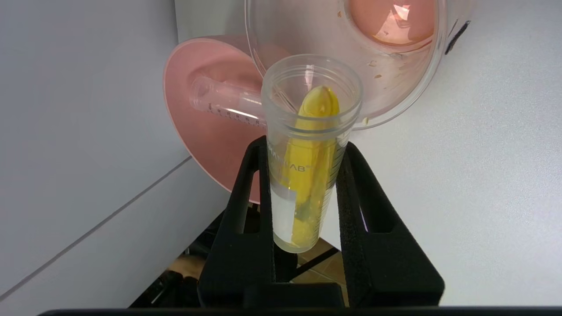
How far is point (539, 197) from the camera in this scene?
19.9cm

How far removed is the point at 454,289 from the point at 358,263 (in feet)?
0.97

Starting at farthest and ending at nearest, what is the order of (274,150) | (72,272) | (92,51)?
(72,272)
(92,51)
(274,150)

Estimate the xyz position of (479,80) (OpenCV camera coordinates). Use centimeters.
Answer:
(12.9, -4.8, 18.0)

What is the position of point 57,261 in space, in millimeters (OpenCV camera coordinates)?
(-251, 120, 319)

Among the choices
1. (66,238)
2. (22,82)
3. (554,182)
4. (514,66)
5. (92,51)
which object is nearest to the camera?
(514,66)

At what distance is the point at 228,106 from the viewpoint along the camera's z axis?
9.90 inches

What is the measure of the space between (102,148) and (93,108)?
5.0 cm

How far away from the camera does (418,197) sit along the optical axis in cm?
25.7

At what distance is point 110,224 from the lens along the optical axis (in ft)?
1.21

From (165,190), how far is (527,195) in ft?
1.41

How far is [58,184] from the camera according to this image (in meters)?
0.27

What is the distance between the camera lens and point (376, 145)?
252 mm

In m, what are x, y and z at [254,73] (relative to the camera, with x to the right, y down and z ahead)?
(-0.022, -0.077, 0.263)

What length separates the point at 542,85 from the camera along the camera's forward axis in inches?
6.45

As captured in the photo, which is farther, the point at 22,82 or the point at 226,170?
the point at 226,170

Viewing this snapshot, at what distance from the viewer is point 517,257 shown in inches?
9.21

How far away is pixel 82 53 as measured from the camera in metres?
0.23

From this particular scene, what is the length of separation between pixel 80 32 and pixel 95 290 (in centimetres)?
37.1

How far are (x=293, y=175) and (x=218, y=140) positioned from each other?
19.7cm

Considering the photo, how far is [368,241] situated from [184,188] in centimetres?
46.2

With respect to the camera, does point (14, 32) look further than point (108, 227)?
No

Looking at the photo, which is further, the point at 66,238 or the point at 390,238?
the point at 66,238
